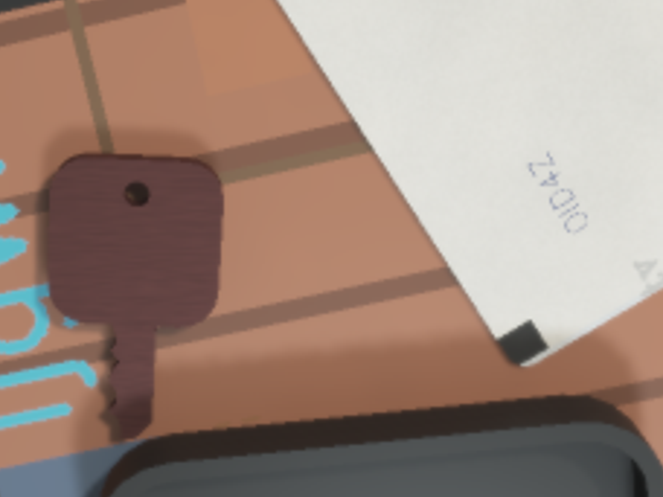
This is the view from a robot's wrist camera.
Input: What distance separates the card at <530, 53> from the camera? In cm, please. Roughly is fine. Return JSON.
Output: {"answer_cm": 22}
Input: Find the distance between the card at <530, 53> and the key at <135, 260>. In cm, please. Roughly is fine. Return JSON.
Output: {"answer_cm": 7}
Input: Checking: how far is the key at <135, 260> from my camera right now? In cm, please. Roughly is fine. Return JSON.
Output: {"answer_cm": 22}
